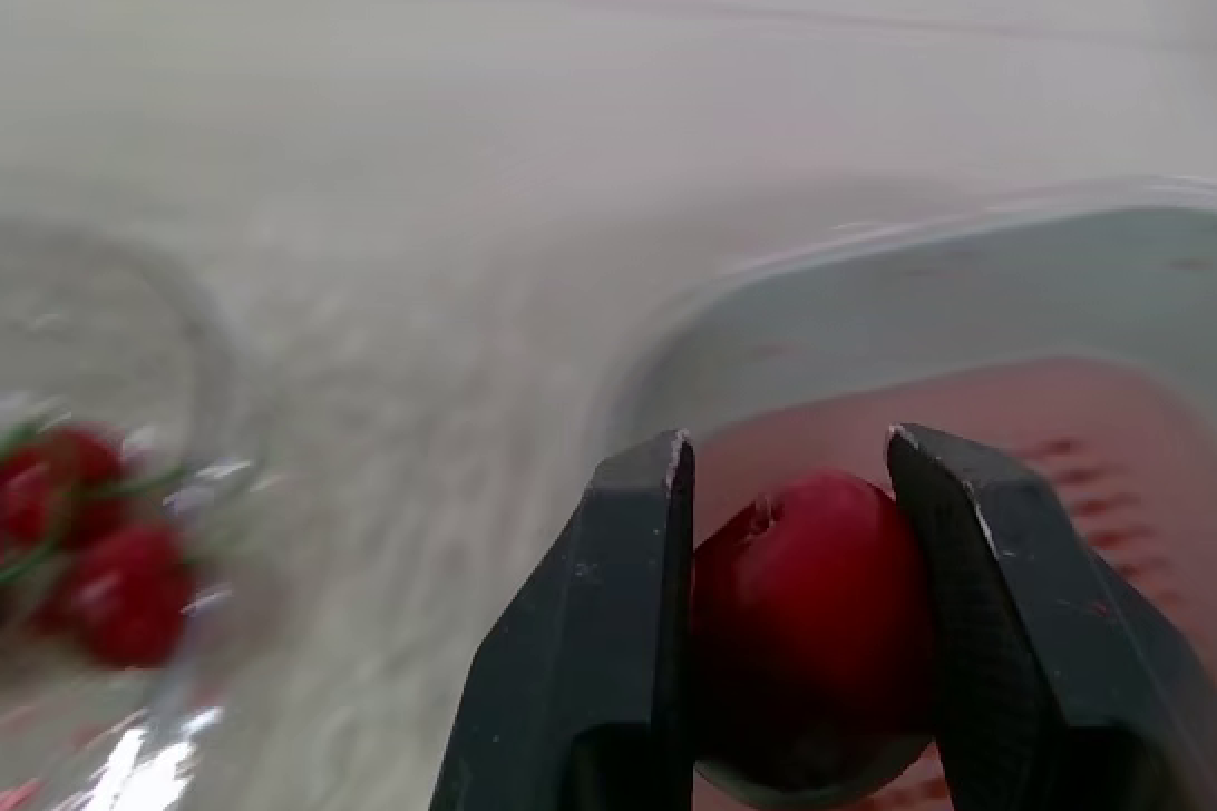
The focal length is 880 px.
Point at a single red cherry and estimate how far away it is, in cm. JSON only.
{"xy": [807, 620], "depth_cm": 7.7}
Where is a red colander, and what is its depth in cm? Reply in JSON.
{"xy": [1126, 497], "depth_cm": 20.1}
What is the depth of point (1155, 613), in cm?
6.4
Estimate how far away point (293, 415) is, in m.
0.218
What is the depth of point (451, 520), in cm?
20.7
